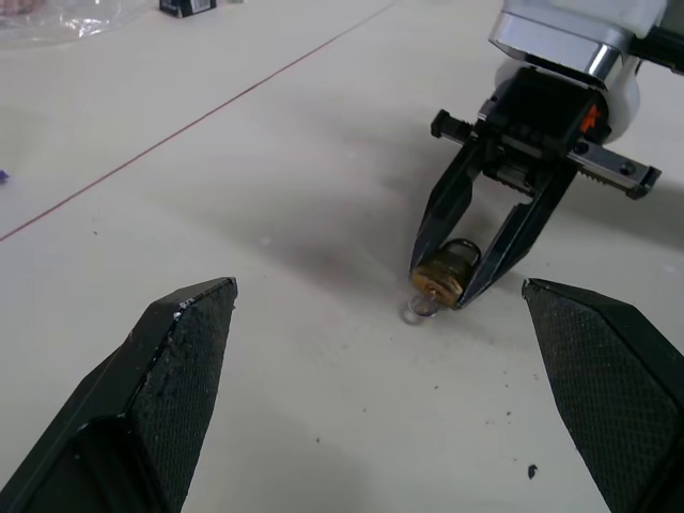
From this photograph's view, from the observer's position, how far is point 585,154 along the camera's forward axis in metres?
0.17

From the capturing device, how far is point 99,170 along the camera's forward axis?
0.743 feet

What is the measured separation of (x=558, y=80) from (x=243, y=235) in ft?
0.50

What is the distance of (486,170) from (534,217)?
3.7 centimetres

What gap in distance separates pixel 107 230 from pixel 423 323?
0.501ft

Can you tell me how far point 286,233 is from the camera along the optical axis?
207 millimetres

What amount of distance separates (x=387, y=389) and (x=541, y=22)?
142 millimetres

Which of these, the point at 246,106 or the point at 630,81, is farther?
the point at 246,106

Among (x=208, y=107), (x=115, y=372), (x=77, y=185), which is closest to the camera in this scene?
(x=115, y=372)

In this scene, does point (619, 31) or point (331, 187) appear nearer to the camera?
point (619, 31)

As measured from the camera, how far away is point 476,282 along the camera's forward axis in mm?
181

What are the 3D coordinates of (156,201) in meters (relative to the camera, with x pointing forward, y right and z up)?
(0.214, -0.095, 0.029)

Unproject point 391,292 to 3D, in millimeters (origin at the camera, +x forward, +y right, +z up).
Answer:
(188, 22, -15)

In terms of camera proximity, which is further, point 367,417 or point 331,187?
point 331,187

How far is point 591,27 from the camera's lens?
139 mm

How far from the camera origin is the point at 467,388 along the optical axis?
0.16m

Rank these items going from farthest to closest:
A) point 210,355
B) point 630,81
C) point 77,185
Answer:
1. point 77,185
2. point 630,81
3. point 210,355

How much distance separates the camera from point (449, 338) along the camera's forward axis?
6.85 inches

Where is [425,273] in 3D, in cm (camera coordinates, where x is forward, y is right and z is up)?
(18.7, 3.7, -0.7)

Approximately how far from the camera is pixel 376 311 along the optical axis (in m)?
0.18

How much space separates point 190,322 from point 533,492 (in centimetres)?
12.0

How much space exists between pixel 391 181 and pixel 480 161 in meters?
0.06

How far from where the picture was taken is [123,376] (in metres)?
0.06
